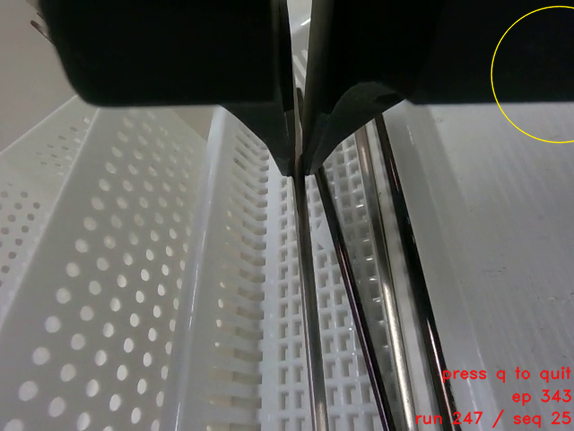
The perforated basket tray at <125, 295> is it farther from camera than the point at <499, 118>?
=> No
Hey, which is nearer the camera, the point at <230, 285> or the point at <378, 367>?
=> The point at <378, 367>
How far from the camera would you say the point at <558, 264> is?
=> 4.7 in
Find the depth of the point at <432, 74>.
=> 1.3 in
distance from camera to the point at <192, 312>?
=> 5.8 in
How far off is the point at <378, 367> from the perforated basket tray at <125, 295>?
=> 3.8 in
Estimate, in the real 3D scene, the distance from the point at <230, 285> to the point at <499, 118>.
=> 5.7 in
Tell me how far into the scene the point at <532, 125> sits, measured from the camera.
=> 5.8 in
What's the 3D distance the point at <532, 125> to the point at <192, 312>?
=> 6.4 in
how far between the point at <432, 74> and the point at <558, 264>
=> 4.8 in
